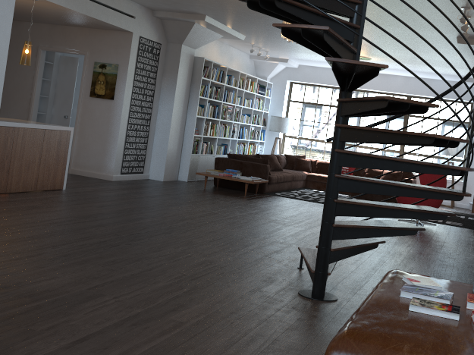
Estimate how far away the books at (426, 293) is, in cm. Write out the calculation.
Opposite edges: (400, 290), (452, 298)
Real size ≈ 26.4 cm
Size in the image = √((452 - 400)² + (298 - 290)²) = 53 px
Focal length ≈ 670 px
Distance = focal length · real size / size in the image = 670 · 26.4 / 53 = 333.7 cm
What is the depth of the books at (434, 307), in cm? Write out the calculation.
Opposite edges: (409, 303), (459, 313)
Real size ≈ 23.5 cm
Size in the image = √((459 - 409)² + (313 - 303)²) = 51 px
Distance = focal length · real size / size in the image = 670 · 23.5 / 51 = 308.7 cm
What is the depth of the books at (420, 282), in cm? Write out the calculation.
Opposite edges: (402, 278), (443, 285)
Real size ≈ 22.9 cm
Size in the image = √((443 - 402)² + (285 - 278)²) = 42 px
Distance = focal length · real size / size in the image = 670 · 22.9 / 42 = 365.3 cm
